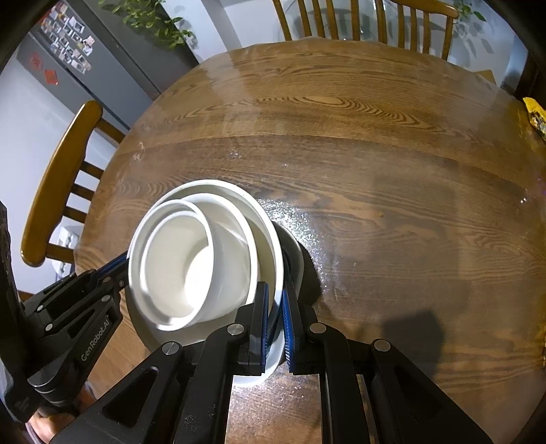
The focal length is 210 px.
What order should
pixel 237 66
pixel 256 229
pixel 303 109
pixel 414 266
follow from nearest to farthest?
pixel 256 229
pixel 414 266
pixel 303 109
pixel 237 66

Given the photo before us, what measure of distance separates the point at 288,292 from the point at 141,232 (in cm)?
11.5

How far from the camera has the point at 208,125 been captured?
279 millimetres

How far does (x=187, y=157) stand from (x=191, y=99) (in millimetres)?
165

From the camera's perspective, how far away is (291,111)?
24.4cm

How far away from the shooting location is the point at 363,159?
0.198 metres

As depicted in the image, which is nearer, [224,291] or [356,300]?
[224,291]

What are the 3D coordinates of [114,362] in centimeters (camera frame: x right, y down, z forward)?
(-23.2, 19.1, 20.2)

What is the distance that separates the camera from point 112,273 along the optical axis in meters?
0.127

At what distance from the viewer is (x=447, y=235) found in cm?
15.2

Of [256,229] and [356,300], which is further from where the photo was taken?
[356,300]

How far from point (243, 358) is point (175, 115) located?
0.405 metres

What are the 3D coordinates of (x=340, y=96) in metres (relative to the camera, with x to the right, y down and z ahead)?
(0.095, -0.188, 0.233)

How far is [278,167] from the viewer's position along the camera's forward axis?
22.1 centimetres

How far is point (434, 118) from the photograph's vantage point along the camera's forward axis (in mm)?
188

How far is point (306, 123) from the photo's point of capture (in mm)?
231

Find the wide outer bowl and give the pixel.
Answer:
(269, 246)

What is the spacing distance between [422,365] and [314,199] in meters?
0.194
